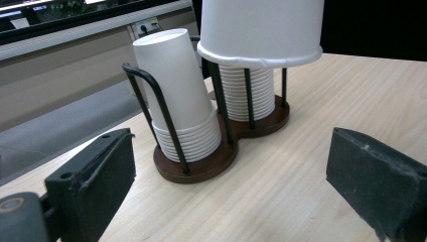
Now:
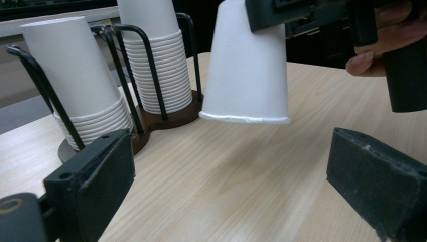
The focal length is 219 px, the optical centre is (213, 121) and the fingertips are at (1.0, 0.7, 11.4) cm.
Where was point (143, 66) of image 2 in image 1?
[234, 74]
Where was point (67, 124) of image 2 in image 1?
[174, 137]
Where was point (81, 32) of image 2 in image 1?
[185, 48]
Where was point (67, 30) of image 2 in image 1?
[176, 47]
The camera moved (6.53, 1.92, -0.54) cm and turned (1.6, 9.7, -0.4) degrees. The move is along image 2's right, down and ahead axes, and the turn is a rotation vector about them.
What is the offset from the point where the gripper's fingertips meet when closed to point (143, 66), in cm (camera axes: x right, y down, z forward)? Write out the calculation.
Same point in image 1: (234, 74)
Lens distortion: small
Corrected for the turn = (234, 74) rotated by (-1.6, -9.7, 0.4) degrees = (197, 80)
Disparity in x = 197 - 143 = 54 px
Pixels from centre = 197 - 213 = -16 px
Depth = (focal length · move right - pixels from centre · move ahead) / disparity = (219 · 6.53 - (-16) · (-0.54)) / 54 = (1430.07 - 8.64) / 54 = 1421.43 / 54 = 26.3 cm
Right of the camera = (x - centre x) · depth / focal length = (143 - 213) · 26.3 / 219 = -8.4 cm
Down from the camera = (y - centre y) · depth / focal length = (66 - 121) · 26.3 / 219 = -6.6 cm
From the fingertips = (right, down, depth) - fingertips = (-8.4, -6.6, 26.3) - (1.0, 0.7, 11.4) = (-9.4, -7.3, 14.9) cm
Would the fingertips close on that exact spot? no
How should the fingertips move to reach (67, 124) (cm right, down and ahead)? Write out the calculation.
Same point in image 1: (174, 137)
Lens distortion: small
Corrected for the turn = (174, 137) rotated by (-1.6, -9.7, 0.4) degrees = (134, 144)
Disparity in x = 134 - 67 = 67 px
Pixels from centre = 134 - 213 = -79 px
Depth = (focal length · move right - pixels from centre · move ahead) / disparity = (219 · 6.53 - (-79) · (-0.54)) / 67 = (1430.07 - 42.66) / 67 = 1387.41 / 67 = 20.7 cm
Right of the camera = (x - centre x) · depth / focal length = (67 - 213) · 20.7 / 219 = -13.8 cm
Down from the camera = (y - centre y) · depth / focal length = (124 - 121) · 20.7 / 219 = 0.3 cm
From the fingertips = (right, down, depth) - fingertips = (-13.8, 0.3, 20.7) - (1.0, 0.7, 11.4) = (-14.8, -0.4, 9.3) cm
Would the fingertips close on that exact spot? no
